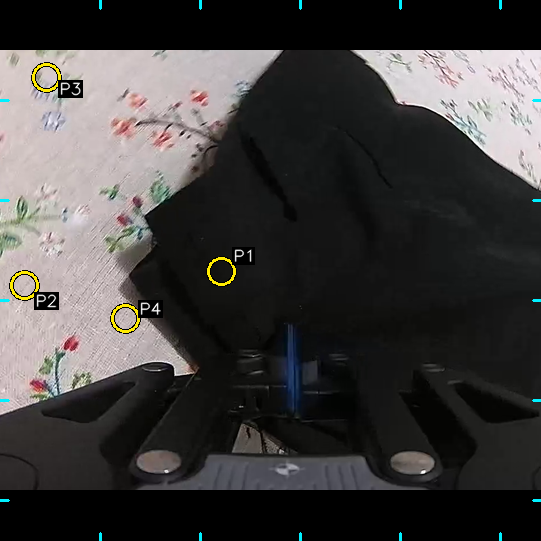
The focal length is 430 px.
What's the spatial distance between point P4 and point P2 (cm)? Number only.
3.5
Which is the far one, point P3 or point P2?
point P3
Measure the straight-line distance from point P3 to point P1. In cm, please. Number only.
11.3
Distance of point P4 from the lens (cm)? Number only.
12.9
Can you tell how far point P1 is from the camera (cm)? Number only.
13.9
